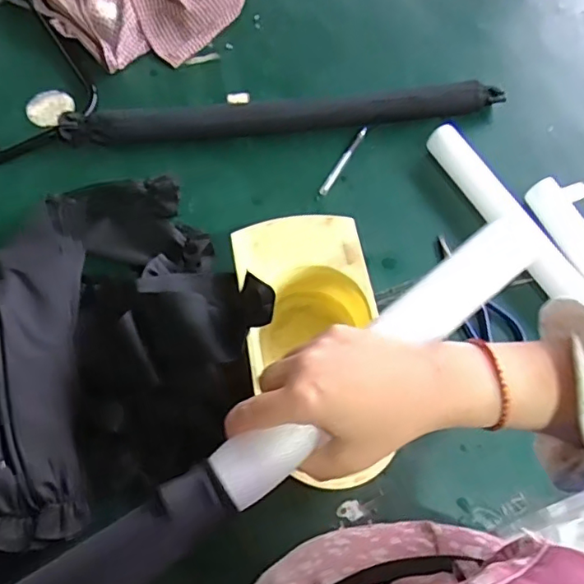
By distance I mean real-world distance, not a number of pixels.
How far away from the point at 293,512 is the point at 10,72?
30.28 inches

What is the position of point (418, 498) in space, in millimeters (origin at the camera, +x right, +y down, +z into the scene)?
(142, 232, 631)

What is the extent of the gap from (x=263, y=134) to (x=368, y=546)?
60.1 centimetres

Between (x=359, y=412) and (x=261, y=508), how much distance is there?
0.325 metres

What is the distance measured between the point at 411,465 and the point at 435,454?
31mm

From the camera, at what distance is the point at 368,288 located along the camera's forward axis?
2.053 ft

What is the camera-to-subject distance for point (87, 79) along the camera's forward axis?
2.820 ft

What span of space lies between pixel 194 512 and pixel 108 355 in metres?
0.336

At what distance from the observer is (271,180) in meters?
0.801

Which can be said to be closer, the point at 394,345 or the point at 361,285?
the point at 394,345

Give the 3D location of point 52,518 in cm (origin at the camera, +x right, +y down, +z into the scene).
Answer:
(-24.8, 23.4, 58.1)

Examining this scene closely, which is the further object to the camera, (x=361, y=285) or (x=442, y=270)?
(x=361, y=285)

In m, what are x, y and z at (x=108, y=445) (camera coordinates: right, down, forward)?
(-0.203, 0.169, 0.620)

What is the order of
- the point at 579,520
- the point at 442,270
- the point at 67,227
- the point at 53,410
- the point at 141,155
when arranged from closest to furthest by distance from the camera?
the point at 442,270
the point at 53,410
the point at 67,227
the point at 141,155
the point at 579,520

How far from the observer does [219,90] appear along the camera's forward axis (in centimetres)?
85.9

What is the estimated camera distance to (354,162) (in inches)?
31.81

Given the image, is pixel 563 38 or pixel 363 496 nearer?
pixel 363 496

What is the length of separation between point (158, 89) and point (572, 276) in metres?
0.650

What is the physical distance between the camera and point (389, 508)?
0.621m

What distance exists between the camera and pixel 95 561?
1.074 ft

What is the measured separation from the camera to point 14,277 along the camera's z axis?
0.653 meters

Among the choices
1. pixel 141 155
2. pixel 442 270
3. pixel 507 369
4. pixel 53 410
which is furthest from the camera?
pixel 141 155

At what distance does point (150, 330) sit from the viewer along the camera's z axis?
61.5cm
